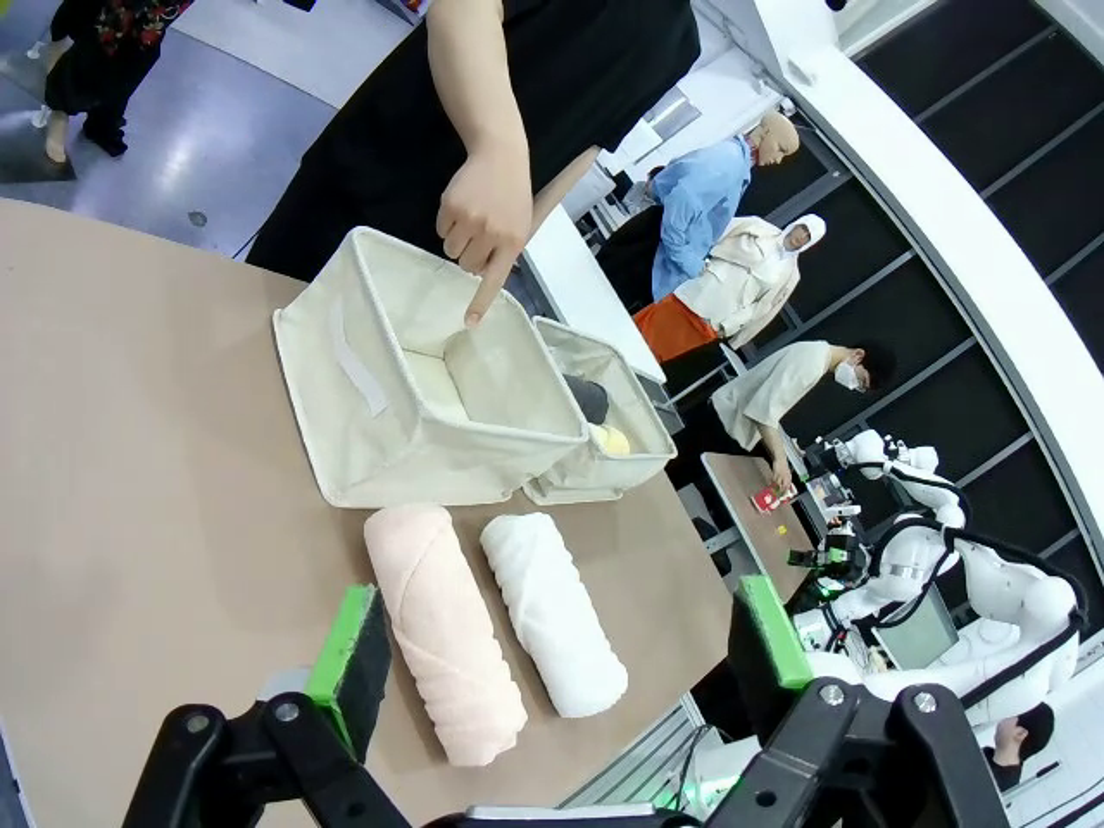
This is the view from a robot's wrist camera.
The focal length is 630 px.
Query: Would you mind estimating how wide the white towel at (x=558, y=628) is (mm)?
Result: Looks like 78 mm.
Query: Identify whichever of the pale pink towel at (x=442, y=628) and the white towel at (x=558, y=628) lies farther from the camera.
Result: The white towel lies farther out.
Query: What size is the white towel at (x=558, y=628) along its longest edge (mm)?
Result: Estimated 211 mm.
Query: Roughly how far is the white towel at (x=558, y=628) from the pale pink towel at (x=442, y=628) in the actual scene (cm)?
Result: Close to 15.3 cm.
